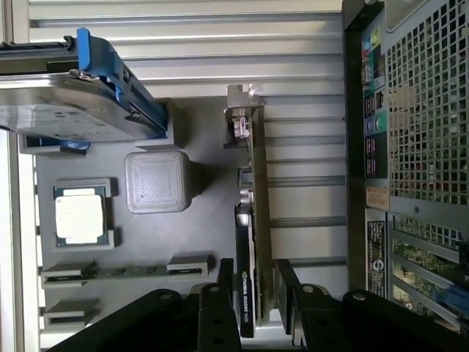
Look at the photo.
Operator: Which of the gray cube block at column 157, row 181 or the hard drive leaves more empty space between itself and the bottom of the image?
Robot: The hard drive
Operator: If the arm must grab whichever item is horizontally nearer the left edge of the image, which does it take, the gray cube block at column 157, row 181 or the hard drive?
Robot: The hard drive
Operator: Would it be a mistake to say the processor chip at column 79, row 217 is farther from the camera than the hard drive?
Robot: No
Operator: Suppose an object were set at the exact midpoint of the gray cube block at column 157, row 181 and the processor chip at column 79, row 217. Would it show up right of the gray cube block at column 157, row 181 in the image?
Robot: No
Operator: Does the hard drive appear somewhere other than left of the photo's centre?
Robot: No
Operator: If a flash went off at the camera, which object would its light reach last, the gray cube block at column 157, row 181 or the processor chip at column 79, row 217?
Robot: The processor chip
